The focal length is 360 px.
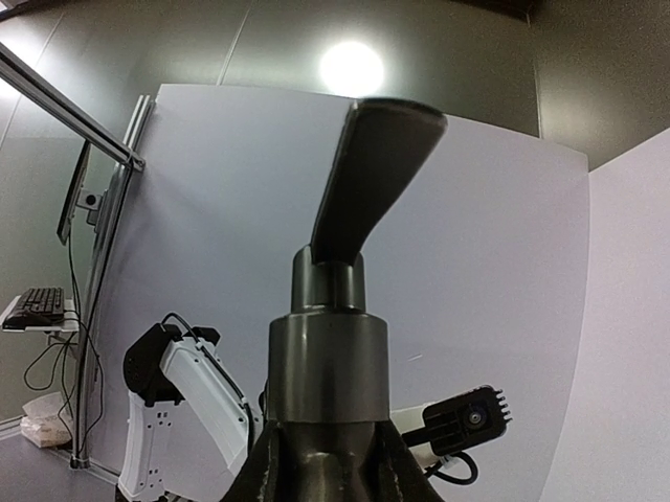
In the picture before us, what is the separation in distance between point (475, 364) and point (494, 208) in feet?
1.039

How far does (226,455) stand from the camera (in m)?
0.315

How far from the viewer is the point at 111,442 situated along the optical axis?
0.646 m

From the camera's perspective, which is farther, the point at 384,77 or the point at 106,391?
the point at 384,77

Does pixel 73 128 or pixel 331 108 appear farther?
pixel 331 108

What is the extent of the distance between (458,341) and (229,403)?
1.536ft

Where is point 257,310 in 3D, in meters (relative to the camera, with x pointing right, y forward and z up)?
(-0.134, 0.674, -0.112)

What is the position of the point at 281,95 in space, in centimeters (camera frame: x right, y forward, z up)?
(-10.2, 73.9, 34.2)

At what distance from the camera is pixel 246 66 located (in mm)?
1133

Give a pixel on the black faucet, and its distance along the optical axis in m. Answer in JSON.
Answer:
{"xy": [329, 367], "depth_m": 0.074}

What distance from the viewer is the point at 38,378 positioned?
3.328ft

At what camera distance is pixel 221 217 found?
0.703 m

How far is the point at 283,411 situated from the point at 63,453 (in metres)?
0.960

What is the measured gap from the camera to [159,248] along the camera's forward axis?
0.699 meters

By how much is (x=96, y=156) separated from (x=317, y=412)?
88.6 cm

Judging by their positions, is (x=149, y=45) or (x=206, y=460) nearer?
(x=206, y=460)

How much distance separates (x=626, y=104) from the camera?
0.607m

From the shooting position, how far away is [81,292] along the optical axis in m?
0.793
